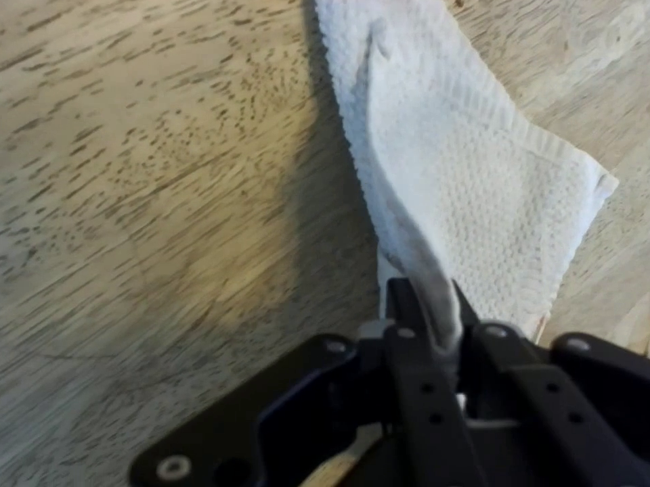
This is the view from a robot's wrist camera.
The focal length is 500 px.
Input: Okay, the towel at 487,175 versus pixel 141,134: which one's closer to the camera?
(1) the towel at 487,175 (2) pixel 141,134
Output: 2
Input: What depth does the camera see pixel 326,182 at?
(1) 61 millimetres (2) 190 millimetres (3) 107 millimetres
Output: 2
Input: Estimate how far from the lens pixel 123,34 is.
(1) 204 millimetres (2) 141 millimetres
Output: 2
